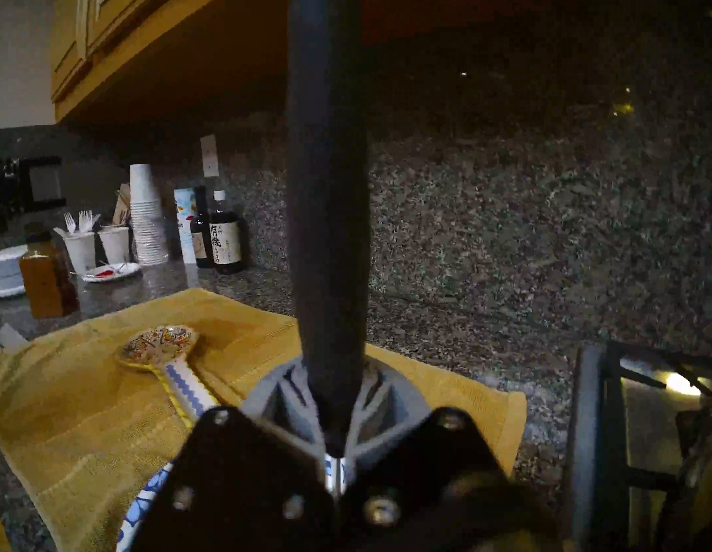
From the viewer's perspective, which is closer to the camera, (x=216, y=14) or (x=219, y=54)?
(x=216, y=14)

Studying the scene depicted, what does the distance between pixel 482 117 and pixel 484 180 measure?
3.66 inches

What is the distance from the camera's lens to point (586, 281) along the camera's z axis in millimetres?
441

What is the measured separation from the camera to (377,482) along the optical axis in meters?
0.061

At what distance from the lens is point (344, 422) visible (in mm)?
96

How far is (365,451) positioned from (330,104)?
76 millimetres

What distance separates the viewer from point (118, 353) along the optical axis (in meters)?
0.373

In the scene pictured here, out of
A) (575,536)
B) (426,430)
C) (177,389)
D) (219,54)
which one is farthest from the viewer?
(219,54)

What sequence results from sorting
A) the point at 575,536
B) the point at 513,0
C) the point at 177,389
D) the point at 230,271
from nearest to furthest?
the point at 575,536 → the point at 177,389 → the point at 513,0 → the point at 230,271

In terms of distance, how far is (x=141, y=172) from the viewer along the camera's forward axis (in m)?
0.806

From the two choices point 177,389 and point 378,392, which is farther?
point 177,389

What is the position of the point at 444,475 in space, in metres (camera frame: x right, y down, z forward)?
(0.018, 0.041, 0.063)

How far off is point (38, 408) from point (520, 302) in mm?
661

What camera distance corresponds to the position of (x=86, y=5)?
486mm

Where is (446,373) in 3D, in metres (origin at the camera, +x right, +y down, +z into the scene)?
(0.108, 0.115, 0.380)

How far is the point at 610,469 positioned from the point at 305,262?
314mm

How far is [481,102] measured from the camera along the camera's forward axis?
1.484 ft

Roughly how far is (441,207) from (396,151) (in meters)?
0.126

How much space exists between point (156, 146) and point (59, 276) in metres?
0.619

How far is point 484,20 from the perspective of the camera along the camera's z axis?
40.8 cm

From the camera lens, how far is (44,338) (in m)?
0.423

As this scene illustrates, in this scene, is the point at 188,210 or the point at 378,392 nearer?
the point at 378,392

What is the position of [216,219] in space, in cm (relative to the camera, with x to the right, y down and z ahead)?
(-33.4, -13.6, 74.1)
